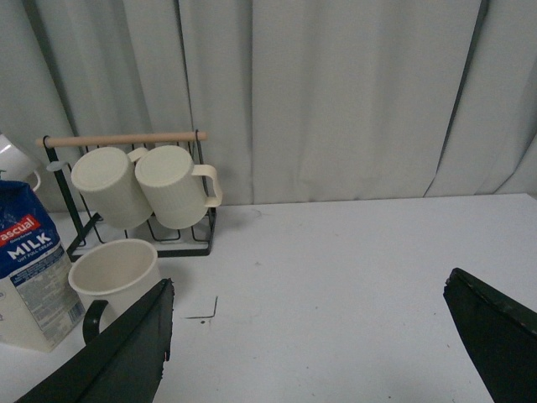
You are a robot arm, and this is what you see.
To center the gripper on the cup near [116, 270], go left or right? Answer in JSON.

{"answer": "left"}

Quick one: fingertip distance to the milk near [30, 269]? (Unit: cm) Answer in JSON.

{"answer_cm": 34.8}

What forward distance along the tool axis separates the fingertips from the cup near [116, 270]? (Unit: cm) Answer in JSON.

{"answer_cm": 24.8}

